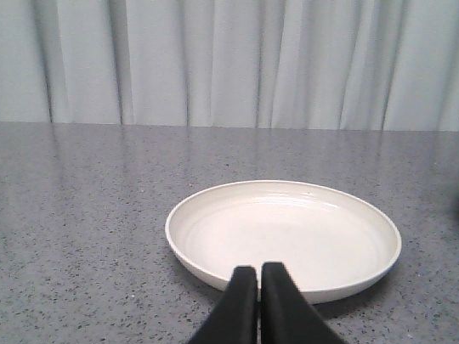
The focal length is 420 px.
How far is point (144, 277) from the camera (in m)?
0.331
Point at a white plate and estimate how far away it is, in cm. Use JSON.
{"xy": [282, 234], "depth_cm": 39.0}
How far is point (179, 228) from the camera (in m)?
0.367
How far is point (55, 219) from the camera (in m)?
0.419
